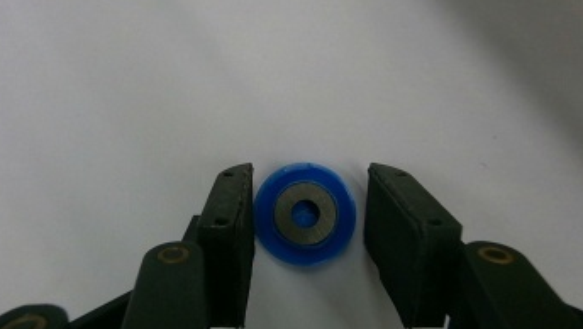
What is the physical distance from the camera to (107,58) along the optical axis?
12.2 centimetres

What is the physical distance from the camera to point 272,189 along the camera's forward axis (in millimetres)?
90

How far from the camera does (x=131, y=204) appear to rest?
11.4cm

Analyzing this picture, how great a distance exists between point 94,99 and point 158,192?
39 mm

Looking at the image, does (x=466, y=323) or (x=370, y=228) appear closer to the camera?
(x=466, y=323)

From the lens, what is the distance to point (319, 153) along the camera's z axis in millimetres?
115

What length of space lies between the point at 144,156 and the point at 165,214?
0.065 ft

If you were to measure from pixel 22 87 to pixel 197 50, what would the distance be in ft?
0.20

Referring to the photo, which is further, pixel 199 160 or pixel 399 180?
pixel 199 160

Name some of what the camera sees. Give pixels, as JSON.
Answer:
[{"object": "grey metal ring", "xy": [305, 214]}]

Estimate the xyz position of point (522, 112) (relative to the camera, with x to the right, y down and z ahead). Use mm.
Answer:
(71, -16, 116)

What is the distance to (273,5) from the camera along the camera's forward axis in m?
0.12

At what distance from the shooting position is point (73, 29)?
0.12 m

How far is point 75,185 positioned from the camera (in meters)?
0.12

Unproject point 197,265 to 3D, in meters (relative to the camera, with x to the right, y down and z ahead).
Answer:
(-0.017, 0.018, 0.064)

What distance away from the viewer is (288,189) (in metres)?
0.09

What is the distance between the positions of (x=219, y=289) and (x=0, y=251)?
0.09m

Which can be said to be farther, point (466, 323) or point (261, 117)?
point (261, 117)
